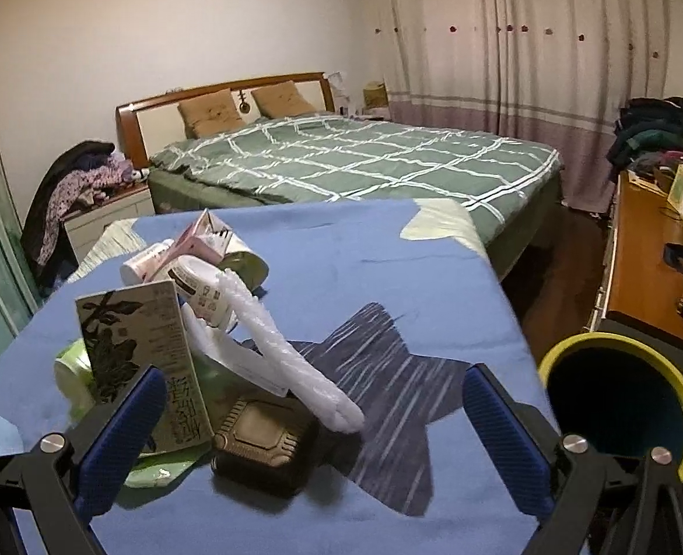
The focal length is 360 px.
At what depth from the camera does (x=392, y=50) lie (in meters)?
3.064

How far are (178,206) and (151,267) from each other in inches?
60.19

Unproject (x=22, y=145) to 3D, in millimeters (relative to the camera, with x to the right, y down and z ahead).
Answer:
(-2018, -840, 1482)

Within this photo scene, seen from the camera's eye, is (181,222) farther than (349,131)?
No

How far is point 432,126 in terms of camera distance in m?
3.167

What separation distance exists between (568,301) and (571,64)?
194.2cm

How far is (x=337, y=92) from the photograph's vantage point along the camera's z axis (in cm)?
319.9

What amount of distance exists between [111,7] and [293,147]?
172.7 cm

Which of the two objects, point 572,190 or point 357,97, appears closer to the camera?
point 572,190

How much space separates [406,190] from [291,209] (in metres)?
0.752

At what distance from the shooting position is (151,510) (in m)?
0.181

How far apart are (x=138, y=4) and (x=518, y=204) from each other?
267.6 centimetres

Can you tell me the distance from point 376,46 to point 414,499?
3909 millimetres

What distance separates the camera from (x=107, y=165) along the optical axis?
5.742ft

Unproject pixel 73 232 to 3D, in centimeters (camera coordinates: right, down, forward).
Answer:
(-151.9, -25.1, 161.7)

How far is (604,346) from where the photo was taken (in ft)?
1.186

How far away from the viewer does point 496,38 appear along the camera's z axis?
235.5 cm

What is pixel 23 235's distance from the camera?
5.004 ft

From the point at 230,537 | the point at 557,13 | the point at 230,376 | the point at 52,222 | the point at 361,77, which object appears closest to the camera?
the point at 230,537

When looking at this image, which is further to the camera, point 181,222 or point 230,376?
point 181,222

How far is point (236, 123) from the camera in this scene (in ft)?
7.635

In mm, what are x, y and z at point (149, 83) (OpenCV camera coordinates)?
(-1331, -1368, 1985)

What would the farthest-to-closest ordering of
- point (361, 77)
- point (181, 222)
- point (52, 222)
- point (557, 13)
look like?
1. point (361, 77)
2. point (557, 13)
3. point (52, 222)
4. point (181, 222)
